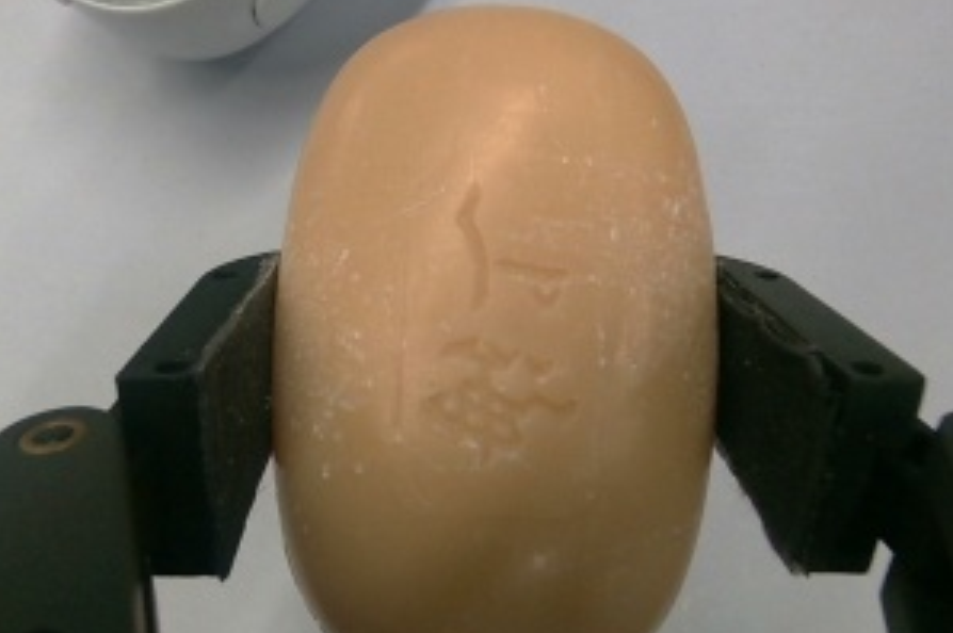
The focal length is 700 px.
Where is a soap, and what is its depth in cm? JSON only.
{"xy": [497, 295], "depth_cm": 7.7}
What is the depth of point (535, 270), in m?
0.078
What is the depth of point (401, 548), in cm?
7.8
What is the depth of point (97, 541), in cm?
5.8
